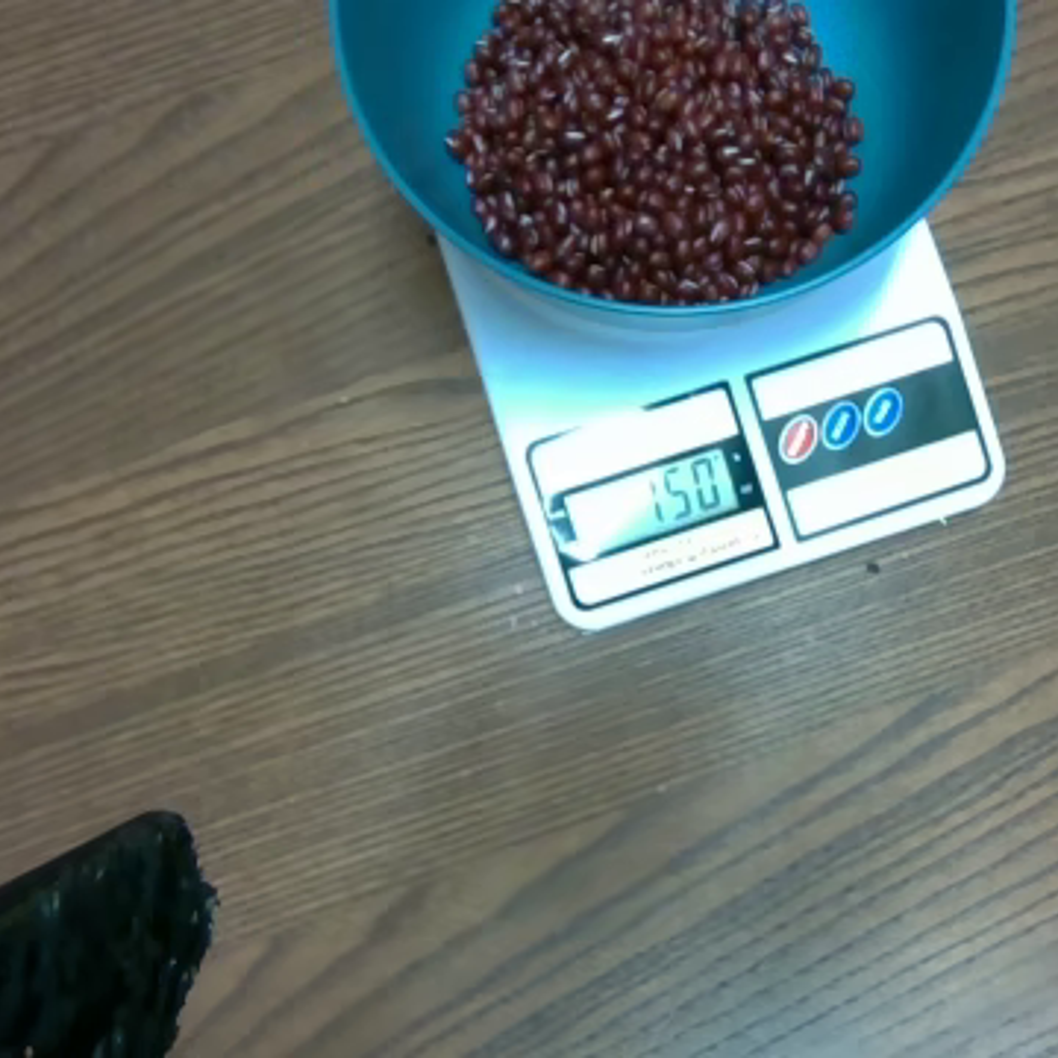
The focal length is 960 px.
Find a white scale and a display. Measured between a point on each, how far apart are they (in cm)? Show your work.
White scale: at (750, 439), depth ≈ 30.4 cm
Display: at (665, 498), depth ≈ 30.3 cm
Gap across the image ≈ 3.3 cm
Depth gap = 30.4 − 30.3 = 0.1 cm
Total distance = √(gap across the image² + depth gap²) = √(3.3² + 0.1²) = 3.3 cm
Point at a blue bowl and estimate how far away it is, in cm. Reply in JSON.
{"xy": [921, 48], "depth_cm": 27.1}
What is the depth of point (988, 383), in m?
0.326
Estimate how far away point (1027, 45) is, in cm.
33.8
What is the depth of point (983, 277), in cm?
33.0
